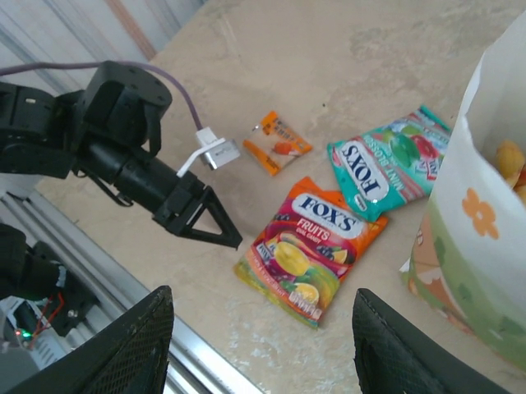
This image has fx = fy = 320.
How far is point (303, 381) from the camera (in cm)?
35.0
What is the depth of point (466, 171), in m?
0.151
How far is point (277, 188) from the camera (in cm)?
48.4
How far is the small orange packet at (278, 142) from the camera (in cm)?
51.1
